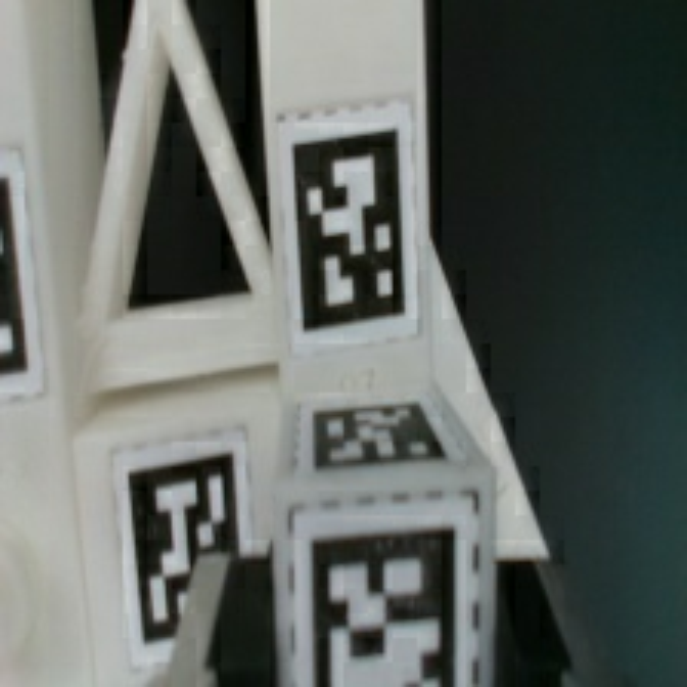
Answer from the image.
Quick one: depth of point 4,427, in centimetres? 9.1 cm.
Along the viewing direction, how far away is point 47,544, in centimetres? 9.0 cm.
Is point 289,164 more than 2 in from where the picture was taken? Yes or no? Yes.
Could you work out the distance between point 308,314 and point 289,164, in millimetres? 17 mm.
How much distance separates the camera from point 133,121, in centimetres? 10.0 cm.
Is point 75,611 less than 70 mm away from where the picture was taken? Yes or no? No.
